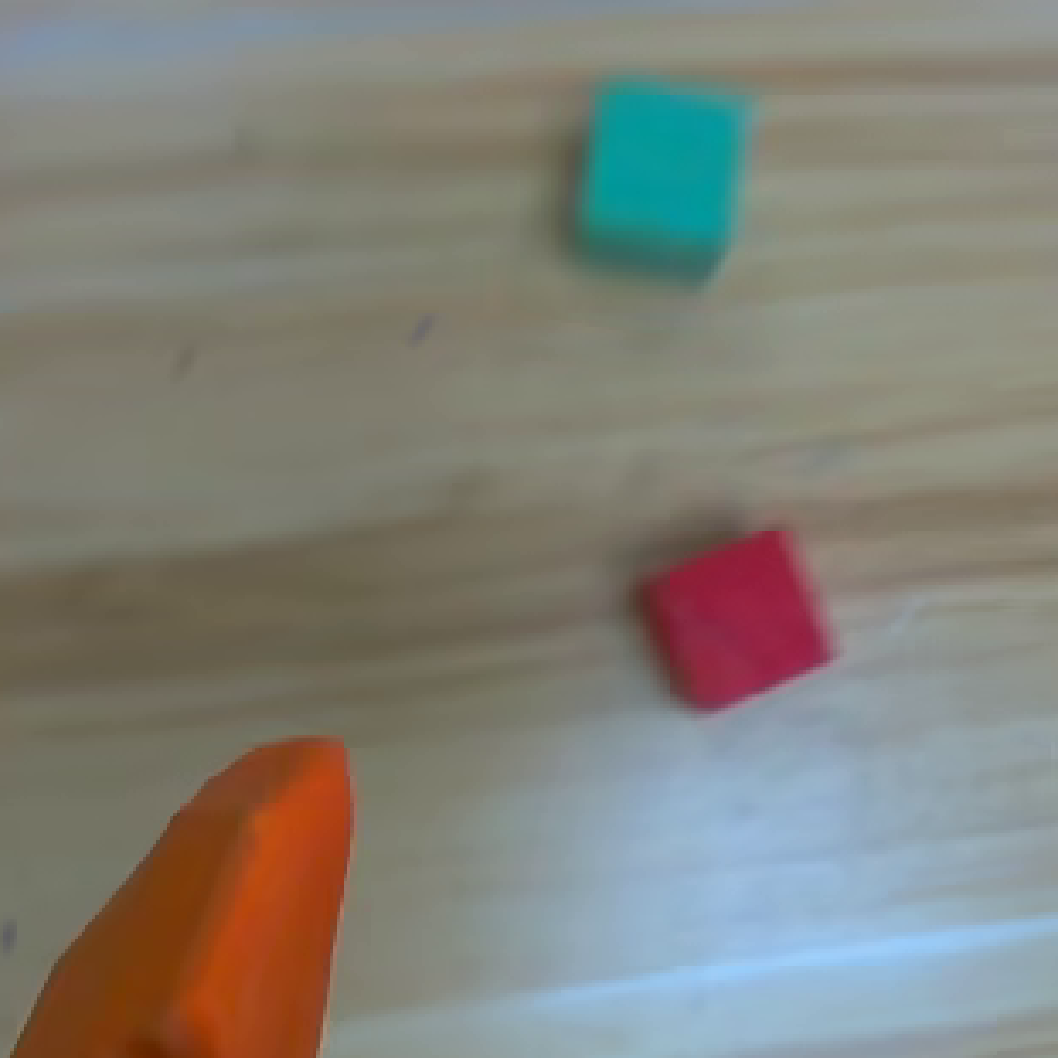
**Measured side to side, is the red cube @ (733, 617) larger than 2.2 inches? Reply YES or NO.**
NO

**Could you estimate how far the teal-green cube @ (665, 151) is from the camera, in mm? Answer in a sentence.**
Looking through the camera, the teal-green cube @ (665, 151) is about 347 millimetres away.

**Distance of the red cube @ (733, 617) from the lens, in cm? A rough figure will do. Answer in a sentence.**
Relative to the camera, the red cube @ (733, 617) sits at a depth of 35 centimetres.

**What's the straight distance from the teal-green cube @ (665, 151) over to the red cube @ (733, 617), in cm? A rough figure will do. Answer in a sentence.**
The actual distance between the teal-green cube @ (665, 151) and the red cube @ (733, 617) is close to 12 centimetres.

